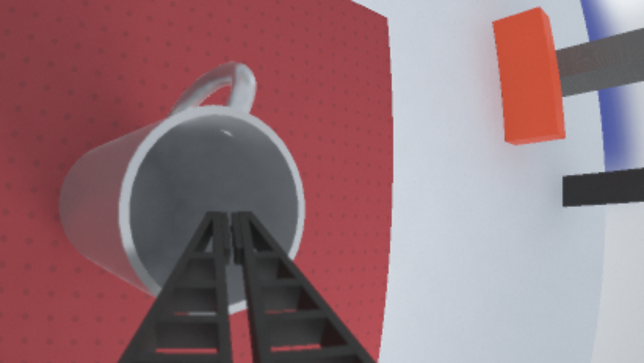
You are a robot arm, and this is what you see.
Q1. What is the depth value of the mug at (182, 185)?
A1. Maybe 8.9 inches.

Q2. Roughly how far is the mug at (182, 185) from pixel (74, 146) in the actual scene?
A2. They're about 2.4 inches apart.

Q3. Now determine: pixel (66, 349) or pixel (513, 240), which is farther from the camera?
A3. Pixel (513, 240) is deeper.

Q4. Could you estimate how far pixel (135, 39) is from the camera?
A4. Pixel (135, 39) sits about 8.8 inches away.

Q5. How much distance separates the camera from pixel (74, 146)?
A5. Its depth is about 7.9 inches.

